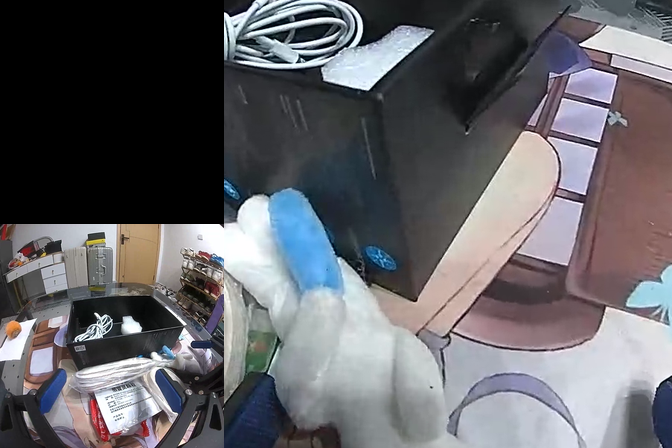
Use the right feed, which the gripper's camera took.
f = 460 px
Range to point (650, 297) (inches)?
5.0 inches

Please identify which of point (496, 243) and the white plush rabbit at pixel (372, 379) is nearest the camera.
the white plush rabbit at pixel (372, 379)

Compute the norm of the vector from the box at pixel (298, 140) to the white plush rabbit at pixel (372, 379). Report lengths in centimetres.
5.4 centimetres

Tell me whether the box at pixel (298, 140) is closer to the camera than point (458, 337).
yep

